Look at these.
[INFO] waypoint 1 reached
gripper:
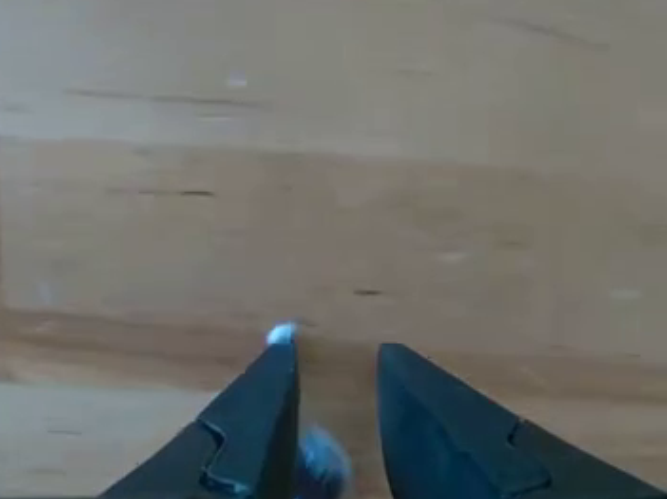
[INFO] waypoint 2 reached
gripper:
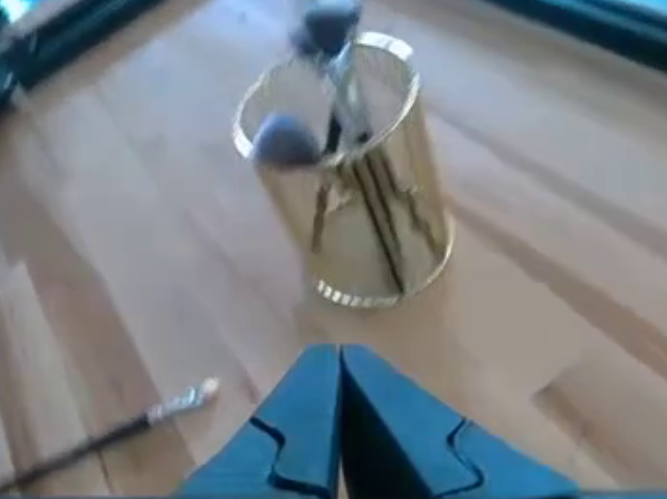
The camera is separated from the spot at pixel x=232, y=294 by 34 cm.
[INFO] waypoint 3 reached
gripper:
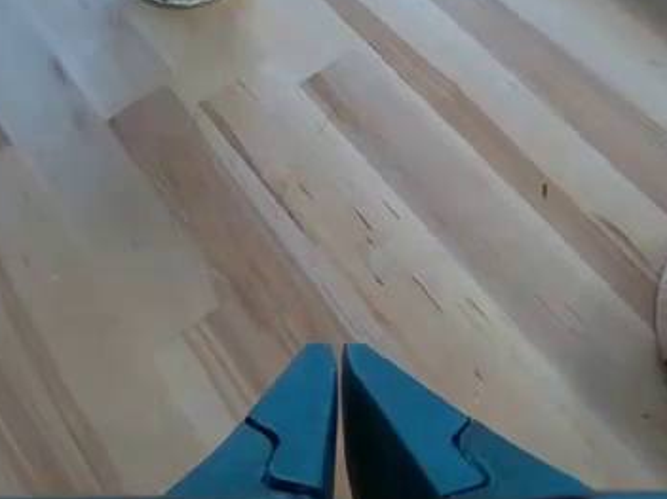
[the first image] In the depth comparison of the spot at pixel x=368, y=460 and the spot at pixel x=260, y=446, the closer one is the spot at pixel x=260, y=446.
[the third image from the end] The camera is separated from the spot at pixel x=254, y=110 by 10 cm.
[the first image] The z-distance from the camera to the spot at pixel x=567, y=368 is 11 cm.
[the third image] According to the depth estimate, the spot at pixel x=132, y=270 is 28 cm from the camera.
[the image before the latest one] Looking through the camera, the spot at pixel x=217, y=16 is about 54 cm away.
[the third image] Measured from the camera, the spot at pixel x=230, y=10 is 33 cm away.
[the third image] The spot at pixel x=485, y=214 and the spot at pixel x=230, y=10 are 18 cm apart.
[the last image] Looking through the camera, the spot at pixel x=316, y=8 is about 33 cm away.
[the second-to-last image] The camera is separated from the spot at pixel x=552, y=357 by 27 cm.
